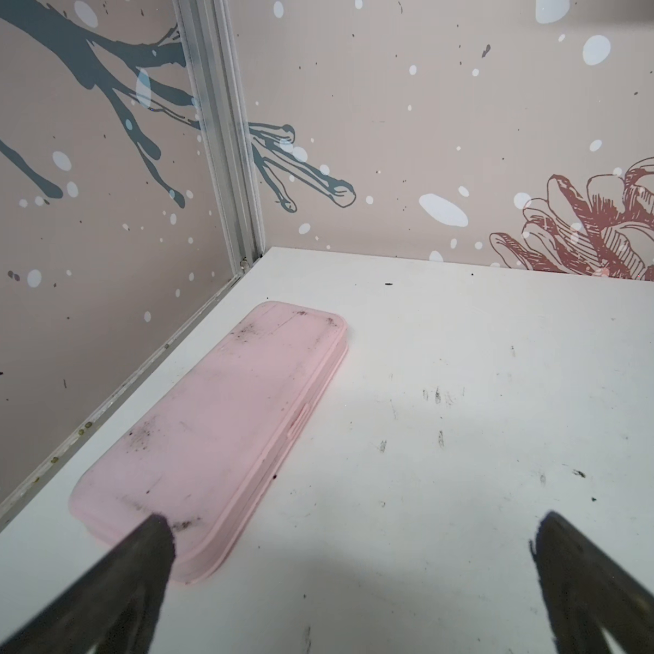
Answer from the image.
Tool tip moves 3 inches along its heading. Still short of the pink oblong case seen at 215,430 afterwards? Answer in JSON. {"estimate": true}
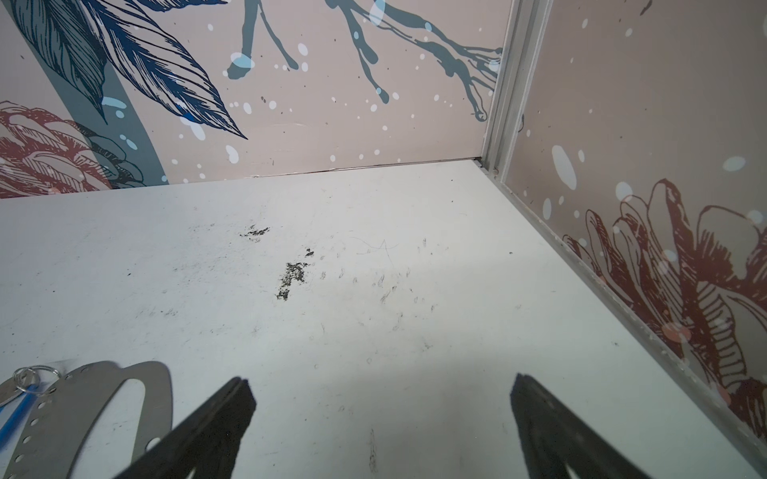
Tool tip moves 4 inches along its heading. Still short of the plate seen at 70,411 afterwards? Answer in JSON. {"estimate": false}
